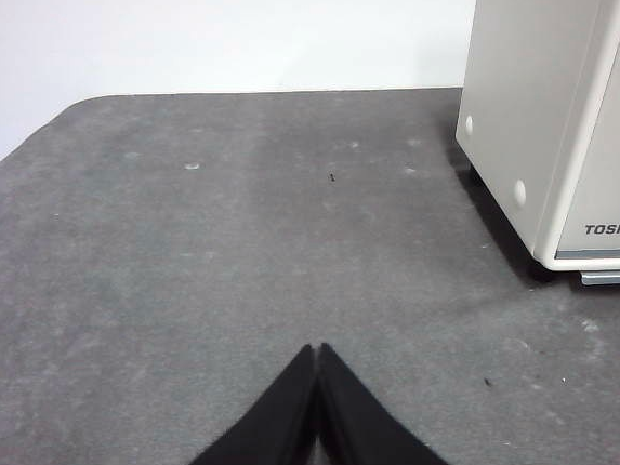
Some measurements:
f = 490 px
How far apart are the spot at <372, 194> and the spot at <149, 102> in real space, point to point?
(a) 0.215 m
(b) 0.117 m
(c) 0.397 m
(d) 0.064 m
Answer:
c
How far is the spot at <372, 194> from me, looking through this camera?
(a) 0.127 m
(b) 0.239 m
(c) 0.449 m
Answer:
c
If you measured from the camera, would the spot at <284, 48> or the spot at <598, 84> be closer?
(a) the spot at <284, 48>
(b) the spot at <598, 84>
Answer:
b
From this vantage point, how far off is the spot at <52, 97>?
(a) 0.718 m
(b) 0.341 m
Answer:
a
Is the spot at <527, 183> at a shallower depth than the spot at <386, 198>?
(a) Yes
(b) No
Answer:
a
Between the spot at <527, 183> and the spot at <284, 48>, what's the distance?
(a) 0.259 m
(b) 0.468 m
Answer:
b
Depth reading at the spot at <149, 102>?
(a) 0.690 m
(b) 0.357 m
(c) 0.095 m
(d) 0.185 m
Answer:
a
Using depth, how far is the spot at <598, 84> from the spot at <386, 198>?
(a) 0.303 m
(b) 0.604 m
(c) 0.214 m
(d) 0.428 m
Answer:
c
